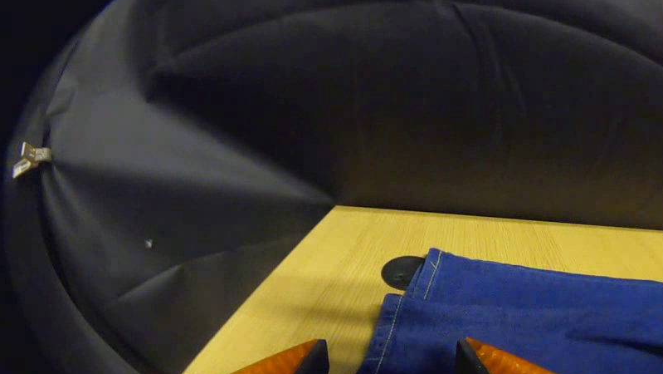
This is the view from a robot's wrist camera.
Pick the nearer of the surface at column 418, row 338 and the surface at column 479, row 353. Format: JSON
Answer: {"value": "surface at column 479, row 353"}
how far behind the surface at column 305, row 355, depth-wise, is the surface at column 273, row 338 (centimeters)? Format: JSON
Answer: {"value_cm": 13.2}
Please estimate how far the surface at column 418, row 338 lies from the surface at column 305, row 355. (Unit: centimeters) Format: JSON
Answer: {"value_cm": 14.9}
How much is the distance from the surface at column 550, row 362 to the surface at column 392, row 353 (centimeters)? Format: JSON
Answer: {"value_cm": 16.0}
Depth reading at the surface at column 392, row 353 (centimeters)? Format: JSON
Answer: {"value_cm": 19.5}
